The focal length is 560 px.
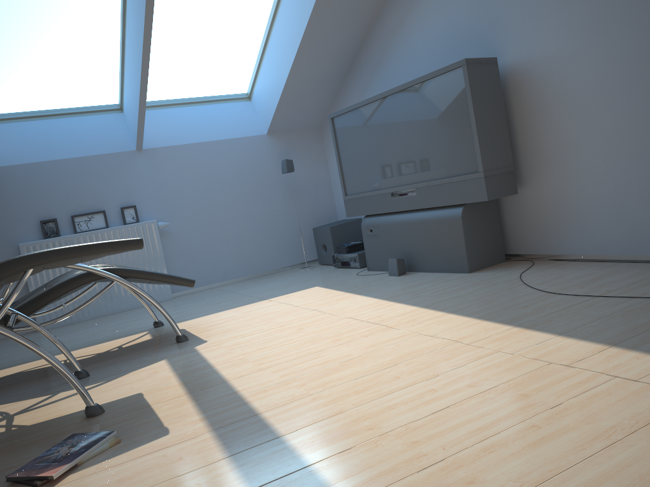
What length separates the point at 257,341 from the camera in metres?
3.12

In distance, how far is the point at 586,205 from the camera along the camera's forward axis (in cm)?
359

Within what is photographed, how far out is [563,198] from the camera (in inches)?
147

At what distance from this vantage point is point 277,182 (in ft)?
20.3

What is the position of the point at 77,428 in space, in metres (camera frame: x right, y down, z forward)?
(-0.98, 0.73, 2.22)

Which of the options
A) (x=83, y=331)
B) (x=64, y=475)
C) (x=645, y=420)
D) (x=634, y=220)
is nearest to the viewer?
(x=645, y=420)

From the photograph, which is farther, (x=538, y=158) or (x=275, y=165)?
(x=275, y=165)

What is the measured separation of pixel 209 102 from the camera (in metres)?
6.11

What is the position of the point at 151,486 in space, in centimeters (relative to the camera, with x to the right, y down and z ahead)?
(-49, 69, 160)

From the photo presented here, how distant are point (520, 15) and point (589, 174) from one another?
1.16 meters

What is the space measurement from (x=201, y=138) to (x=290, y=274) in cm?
168

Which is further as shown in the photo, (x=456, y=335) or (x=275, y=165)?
(x=275, y=165)

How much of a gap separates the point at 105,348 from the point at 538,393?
2897 mm

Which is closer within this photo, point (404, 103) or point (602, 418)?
point (602, 418)

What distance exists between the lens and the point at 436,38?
449 centimetres

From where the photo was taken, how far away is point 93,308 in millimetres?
5198

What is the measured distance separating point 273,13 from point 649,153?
3602 millimetres

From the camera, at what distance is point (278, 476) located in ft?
5.00

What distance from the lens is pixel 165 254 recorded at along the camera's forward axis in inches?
221

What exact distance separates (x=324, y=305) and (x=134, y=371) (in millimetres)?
1331

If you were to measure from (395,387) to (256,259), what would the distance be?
4157 millimetres

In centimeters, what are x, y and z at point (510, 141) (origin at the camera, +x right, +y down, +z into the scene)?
(133, -73, 403)

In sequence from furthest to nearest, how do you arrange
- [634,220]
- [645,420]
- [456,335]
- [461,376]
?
[634,220]
[456,335]
[461,376]
[645,420]
